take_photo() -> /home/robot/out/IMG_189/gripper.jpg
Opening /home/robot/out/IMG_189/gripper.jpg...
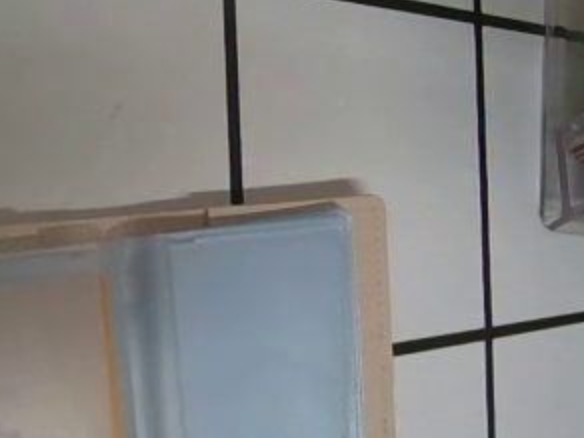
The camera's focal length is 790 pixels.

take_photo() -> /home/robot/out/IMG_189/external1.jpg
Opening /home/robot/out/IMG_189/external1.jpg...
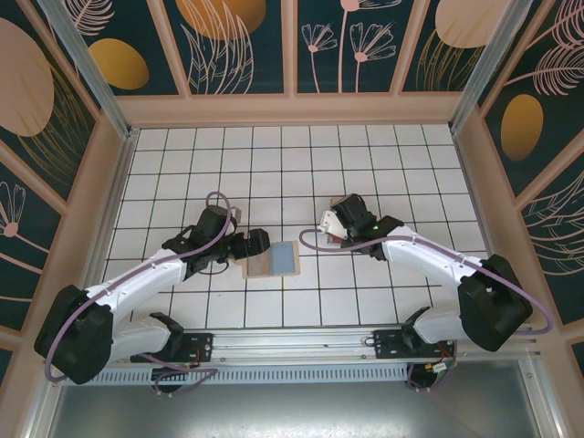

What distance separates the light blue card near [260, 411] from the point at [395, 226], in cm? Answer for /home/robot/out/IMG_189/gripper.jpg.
Approx. 7.2 cm
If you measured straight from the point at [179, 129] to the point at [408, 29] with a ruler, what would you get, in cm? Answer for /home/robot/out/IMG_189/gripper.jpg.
Approx. 8.9 cm
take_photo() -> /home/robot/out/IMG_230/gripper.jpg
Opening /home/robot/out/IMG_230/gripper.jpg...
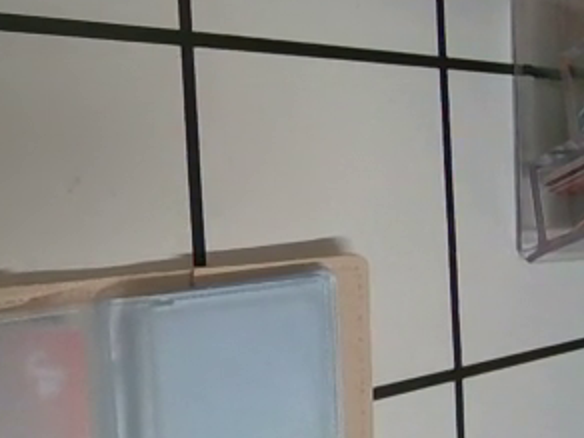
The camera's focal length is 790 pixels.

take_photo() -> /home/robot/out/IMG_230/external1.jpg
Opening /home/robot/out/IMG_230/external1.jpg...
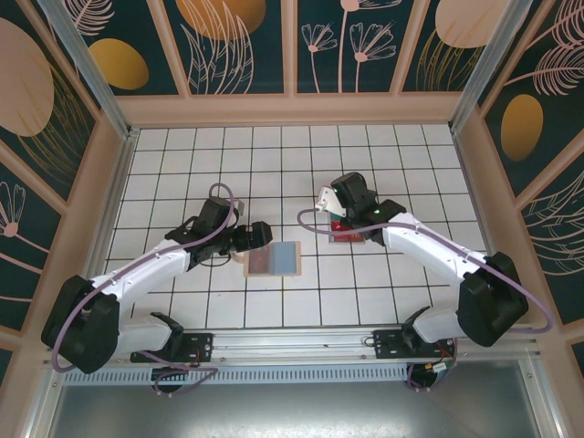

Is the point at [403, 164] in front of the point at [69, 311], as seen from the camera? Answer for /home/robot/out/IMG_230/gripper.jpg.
Nope
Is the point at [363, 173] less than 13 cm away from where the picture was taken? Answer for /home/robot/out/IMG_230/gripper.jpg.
Nope
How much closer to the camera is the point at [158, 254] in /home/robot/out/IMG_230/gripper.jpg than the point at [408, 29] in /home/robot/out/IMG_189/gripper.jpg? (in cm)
5.2 cm
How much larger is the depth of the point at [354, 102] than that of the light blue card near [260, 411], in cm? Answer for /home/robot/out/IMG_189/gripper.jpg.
Approx. 3.5 cm
